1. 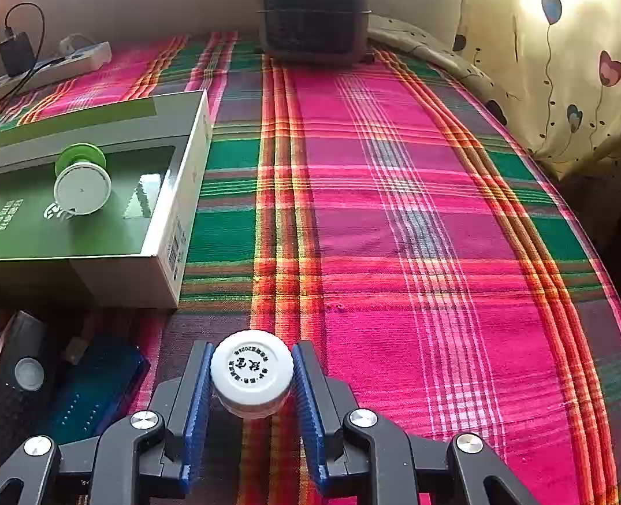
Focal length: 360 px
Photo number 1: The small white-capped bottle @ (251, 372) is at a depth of 4.2 in.
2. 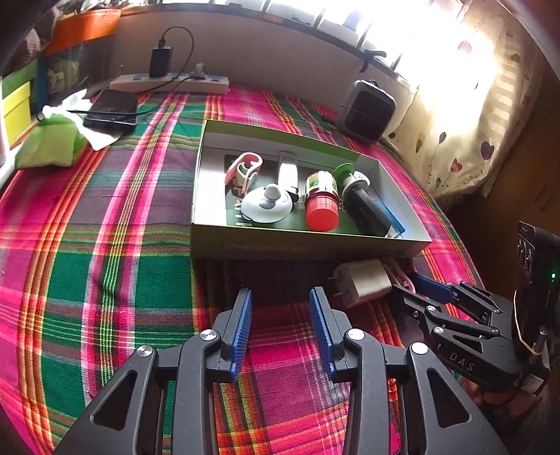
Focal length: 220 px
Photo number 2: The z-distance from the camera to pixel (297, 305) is 5.7 in.
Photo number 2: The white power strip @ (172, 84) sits 11.8 in from the camera.
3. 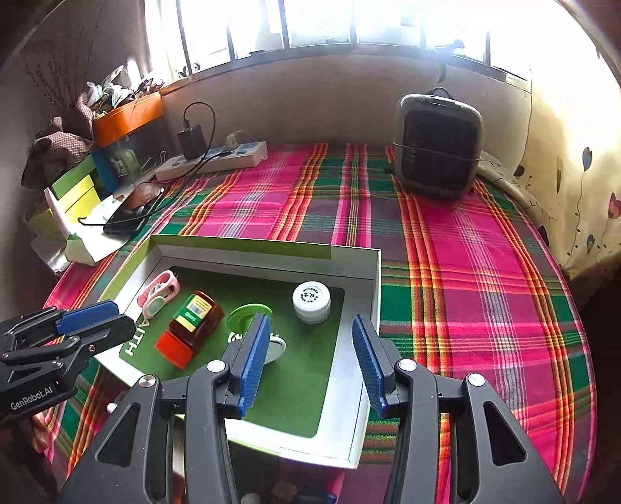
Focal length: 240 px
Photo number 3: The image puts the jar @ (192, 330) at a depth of 5.9 in.
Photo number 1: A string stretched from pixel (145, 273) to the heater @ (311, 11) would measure 12.5 in.
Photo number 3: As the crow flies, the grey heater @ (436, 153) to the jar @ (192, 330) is 12.6 in.
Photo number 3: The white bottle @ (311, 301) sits 6.6 in from the camera.
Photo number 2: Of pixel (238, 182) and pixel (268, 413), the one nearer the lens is pixel (268, 413).
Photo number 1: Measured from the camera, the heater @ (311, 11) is 11.9 in away.
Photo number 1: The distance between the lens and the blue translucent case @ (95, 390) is 4.1 in.
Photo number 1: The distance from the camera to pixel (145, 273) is 4.8 in.
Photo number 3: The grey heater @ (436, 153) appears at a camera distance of 9.7 in.
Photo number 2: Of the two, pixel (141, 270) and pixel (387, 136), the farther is pixel (387, 136).
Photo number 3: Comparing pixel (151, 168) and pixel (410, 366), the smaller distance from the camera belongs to pixel (410, 366).
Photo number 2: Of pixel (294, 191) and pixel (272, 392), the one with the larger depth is pixel (294, 191).
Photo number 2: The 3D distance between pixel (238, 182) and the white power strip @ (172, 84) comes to 12.5 in.
